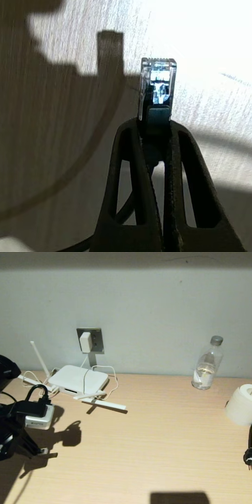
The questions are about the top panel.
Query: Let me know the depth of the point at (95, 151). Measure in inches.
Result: 7.3 inches
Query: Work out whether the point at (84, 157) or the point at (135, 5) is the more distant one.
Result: the point at (84, 157)
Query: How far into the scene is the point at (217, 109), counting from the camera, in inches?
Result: 6.6 inches
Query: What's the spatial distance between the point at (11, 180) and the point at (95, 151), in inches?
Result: 2.2 inches
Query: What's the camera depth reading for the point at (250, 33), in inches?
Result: 6.1 inches
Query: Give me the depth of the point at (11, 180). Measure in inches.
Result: 7.5 inches
